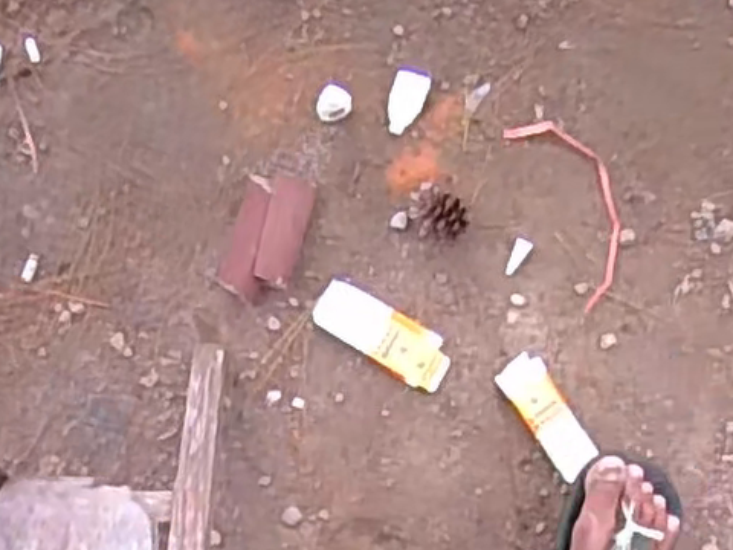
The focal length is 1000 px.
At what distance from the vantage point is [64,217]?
942 millimetres

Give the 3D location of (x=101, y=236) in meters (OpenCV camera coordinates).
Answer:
(-0.246, -0.036, 0.943)

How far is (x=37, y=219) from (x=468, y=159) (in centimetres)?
40.7

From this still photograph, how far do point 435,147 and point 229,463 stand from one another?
36.0 cm

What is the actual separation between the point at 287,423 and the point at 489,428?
0.194 m

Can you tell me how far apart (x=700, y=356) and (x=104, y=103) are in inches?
24.41

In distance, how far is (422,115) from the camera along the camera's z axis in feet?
3.162

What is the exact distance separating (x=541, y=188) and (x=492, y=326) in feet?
0.464

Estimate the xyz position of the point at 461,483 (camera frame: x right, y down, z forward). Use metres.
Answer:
(0.092, 0.201, 0.956)

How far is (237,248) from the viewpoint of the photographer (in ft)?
3.068

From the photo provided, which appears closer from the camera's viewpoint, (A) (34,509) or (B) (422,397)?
(A) (34,509)

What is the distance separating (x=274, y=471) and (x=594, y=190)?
41.1 cm

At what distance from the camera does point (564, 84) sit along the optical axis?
0.972 metres

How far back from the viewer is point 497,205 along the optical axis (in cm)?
96.6

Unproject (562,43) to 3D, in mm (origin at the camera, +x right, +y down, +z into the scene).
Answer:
(191, -225, 976)

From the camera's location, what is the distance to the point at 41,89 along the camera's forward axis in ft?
3.128

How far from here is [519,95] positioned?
969 millimetres

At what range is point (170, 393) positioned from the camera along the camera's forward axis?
0.943 meters

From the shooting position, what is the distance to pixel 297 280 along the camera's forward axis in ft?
3.119

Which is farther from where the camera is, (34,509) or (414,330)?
(414,330)

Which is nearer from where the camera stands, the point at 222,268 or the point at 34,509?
the point at 34,509
